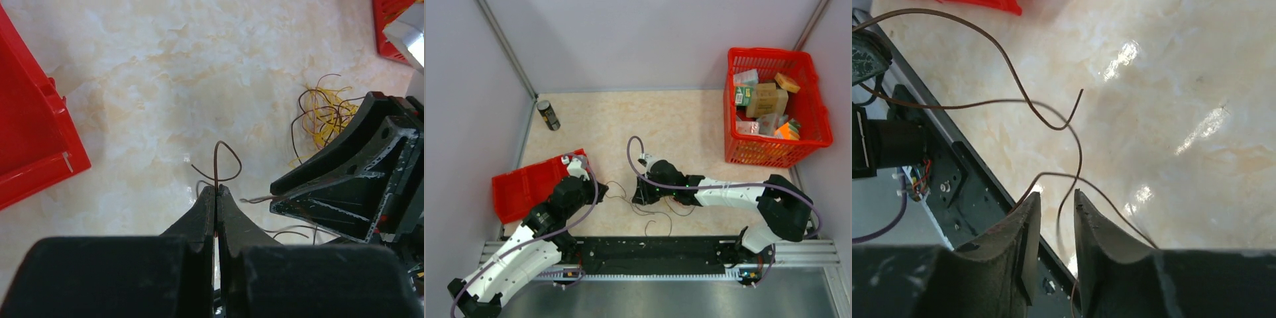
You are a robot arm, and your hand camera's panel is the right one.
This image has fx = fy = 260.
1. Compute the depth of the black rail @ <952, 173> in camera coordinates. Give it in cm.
32.4 centimetres
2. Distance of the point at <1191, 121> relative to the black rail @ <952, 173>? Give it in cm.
27.4 centimetres
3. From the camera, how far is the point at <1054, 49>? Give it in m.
0.232 metres
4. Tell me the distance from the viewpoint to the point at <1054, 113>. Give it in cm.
24.0 centimetres
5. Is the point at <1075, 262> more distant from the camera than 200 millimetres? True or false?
True
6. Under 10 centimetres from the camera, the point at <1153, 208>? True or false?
False
